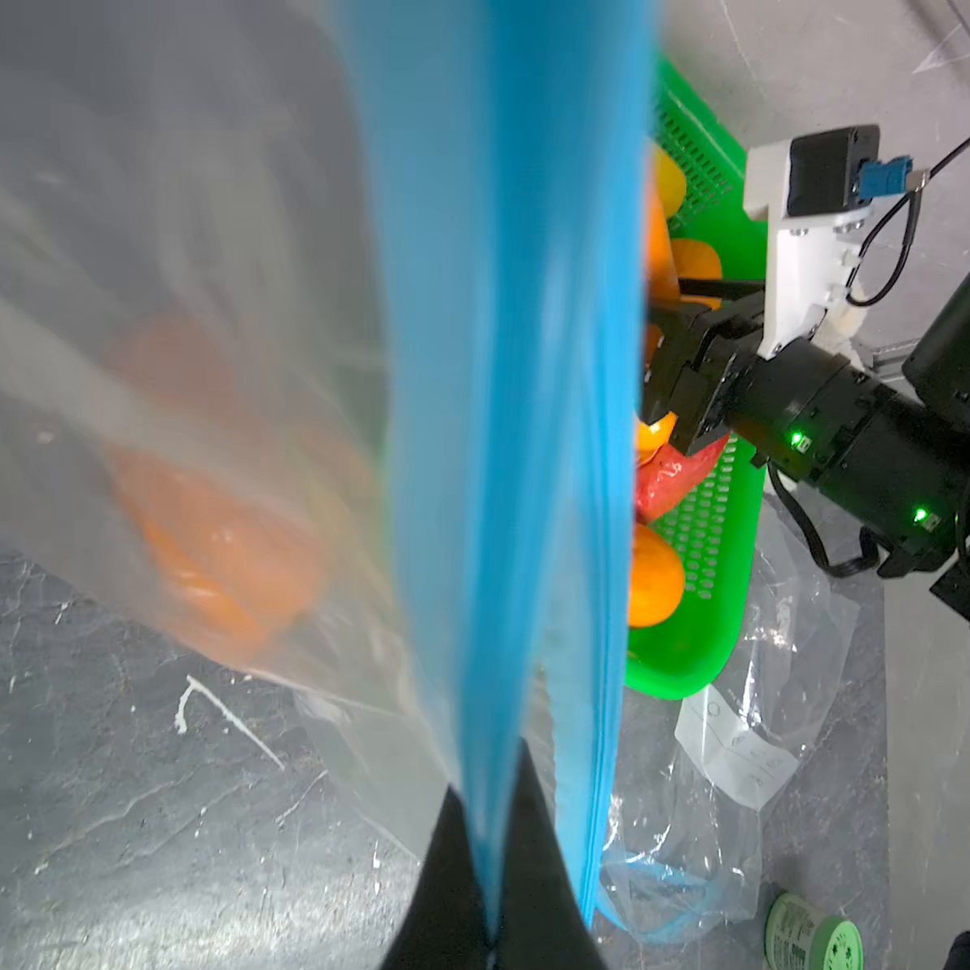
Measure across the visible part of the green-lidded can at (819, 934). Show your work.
Real span ≈ 8.0 cm
Edges: (765, 934), (860, 934)
Span in pixels = 860 − 765 = 95 px
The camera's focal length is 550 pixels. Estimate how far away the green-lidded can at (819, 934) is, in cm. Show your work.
Depth = focal length × real span / span in pixels = 550 × 8.0 / 95 = 46.3 cm
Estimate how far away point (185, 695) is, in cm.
27.3
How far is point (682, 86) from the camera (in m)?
0.380
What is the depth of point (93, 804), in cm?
25.0
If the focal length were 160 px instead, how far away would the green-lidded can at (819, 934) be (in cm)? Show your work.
Depth = focal length × real span / span in pixels = 160 × 8.0 / 95 = 13.5 cm
